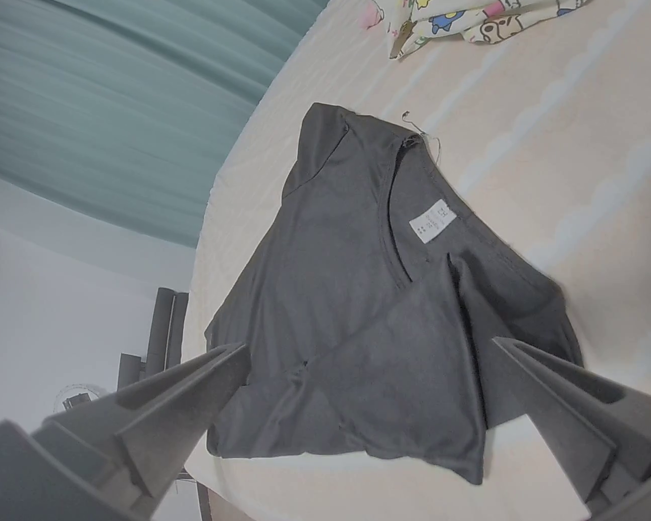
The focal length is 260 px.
depth separation the surface at [535, 305] to the surface at [425, 220]: 2.7 inches
estimated 3D distance, the surface at [418, 394] to the surface at [535, 305]: 3.8 inches
more distant of the surface at [418, 394] / the surface at [280, 311]: the surface at [280, 311]
the surface at [253, 74] z-depth: 50.7 inches
depth at the surface at [137, 302]: 84.3 inches
